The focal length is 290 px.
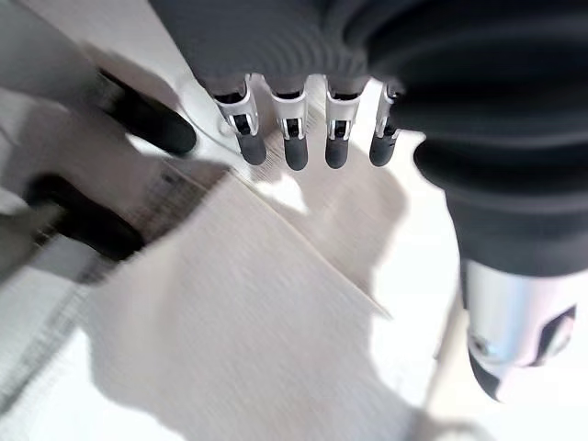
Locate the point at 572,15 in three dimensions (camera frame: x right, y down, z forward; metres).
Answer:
(0.046, -0.038, 0.047)

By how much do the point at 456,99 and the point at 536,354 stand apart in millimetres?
80

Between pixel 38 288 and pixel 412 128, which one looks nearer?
pixel 412 128

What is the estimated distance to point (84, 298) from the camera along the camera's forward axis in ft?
0.632

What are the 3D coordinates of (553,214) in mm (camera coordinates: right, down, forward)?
(55, -5, 63)

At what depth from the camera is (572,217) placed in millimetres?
62

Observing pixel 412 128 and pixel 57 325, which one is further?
pixel 57 325

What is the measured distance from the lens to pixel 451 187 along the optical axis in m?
0.071

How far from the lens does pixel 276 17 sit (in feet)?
0.197

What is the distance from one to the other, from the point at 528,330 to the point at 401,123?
6.9cm

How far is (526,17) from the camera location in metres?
0.045

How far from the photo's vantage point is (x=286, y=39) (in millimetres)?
66

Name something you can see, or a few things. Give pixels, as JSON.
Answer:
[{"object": "pale sheet", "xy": [230, 322]}]

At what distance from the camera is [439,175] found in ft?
0.239

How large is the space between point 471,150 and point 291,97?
0.095 meters

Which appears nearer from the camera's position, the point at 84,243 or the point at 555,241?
the point at 555,241

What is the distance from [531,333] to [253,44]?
0.108 metres

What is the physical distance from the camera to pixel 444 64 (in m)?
0.054
